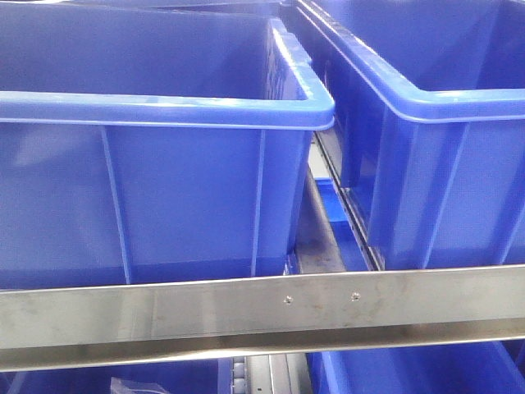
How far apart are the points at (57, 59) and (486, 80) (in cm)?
68.3
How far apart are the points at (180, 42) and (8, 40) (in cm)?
22.5
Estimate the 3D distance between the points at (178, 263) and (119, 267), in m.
0.05
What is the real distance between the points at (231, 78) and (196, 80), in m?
0.05
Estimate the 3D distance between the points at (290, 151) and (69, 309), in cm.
22.1
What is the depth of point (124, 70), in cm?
56.1
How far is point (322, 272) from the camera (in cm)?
33.5
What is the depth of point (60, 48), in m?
0.54
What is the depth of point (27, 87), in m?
0.56
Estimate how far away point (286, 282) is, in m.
0.33
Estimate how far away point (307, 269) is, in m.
0.34
